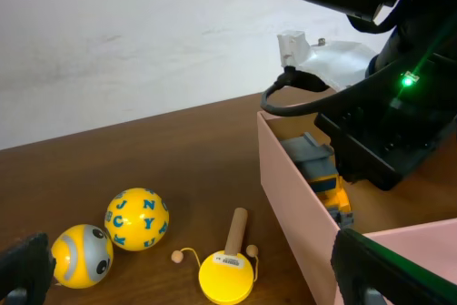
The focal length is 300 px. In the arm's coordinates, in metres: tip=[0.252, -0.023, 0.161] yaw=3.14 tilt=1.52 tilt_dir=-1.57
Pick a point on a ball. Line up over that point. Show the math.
Ball: at (136, 214)
Where the gripper would land: below the picture
Offset right in the picture ~ -0.074 m
Offset up in the picture ~ 0.146 m
Picture right, in the arm's axes = (cos(yaw), sin(yaw)) = (cos(3.14), sin(3.14)) = (-1.000, 0.002)
Picture up, in the arm's axes = (-sin(yaw), cos(yaw)) = (-0.002, -1.000)
Move = offset right * picture right + offset up * picture up = -0.074 * (-1.000, 0.002) + 0.146 * (-0.002, -1.000) = (0.074, -0.146) m
New position = tip + move = (0.252, -0.023) + (0.074, -0.146) = (0.326, -0.169) m
Length of the move = sqrt(0.074**2 + (-0.146)**2) = 0.164 m
Lined up before the move (within 0.02 m)? 0.164 >= 0.02, so no
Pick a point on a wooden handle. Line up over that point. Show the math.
Wooden handle: at (240, 218)
Where the gripper would land: below the picture
Offset right in the picture ~ 0.025 m
Offset up in the picture ~ 0.168 m
Picture right, in the arm's axes = (cos(yaw), sin(yaw)) = (cos(3.14), sin(3.14)) = (-1.000, 0.002)
Picture up, in the arm's axes = (-sin(yaw), cos(yaw)) = (-0.002, -1.000)
Move = offset right * picture right + offset up * picture up = 0.025 * (-1.000, 0.002) + 0.168 * (-0.002, -1.000) = (-0.025, -0.168) m
New position = tip + move = (0.252, -0.023) + (-0.025, -0.168) = (0.227, -0.191) m
Length of the move = sqrt((-0.025)**2 + (-0.168)**2) = 0.170 m
Lined up before the move (within 0.02 m)? 0.170 >= 0.02, so no
